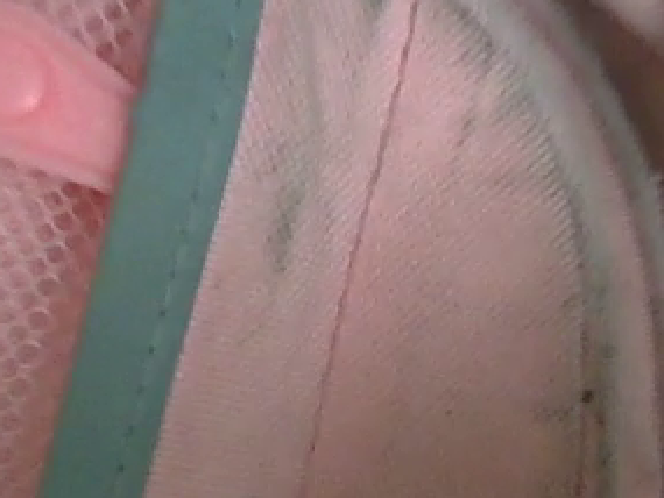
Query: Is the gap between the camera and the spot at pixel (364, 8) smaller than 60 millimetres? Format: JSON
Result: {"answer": false}
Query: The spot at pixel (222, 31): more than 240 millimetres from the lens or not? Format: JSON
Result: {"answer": false}
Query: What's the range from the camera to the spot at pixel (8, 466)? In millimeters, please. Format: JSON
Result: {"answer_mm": 94}
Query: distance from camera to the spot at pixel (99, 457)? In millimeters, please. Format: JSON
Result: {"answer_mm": 94}
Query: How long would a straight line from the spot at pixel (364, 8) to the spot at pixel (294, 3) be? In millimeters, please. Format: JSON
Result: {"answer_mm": 8}
